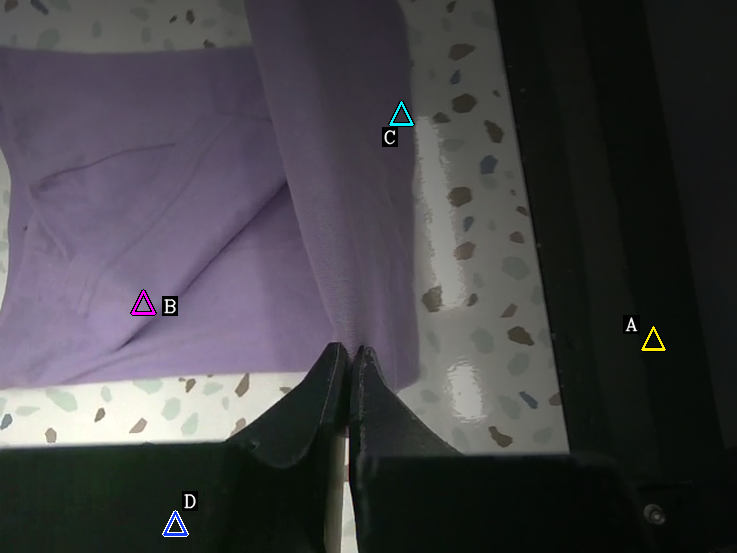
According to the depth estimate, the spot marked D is 3.0 cm from the camera.
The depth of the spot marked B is 31.2 cm.
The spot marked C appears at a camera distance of 32.2 cm.
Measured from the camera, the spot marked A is 32.4 cm away.
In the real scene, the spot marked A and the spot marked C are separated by 24.5 cm, point to point.
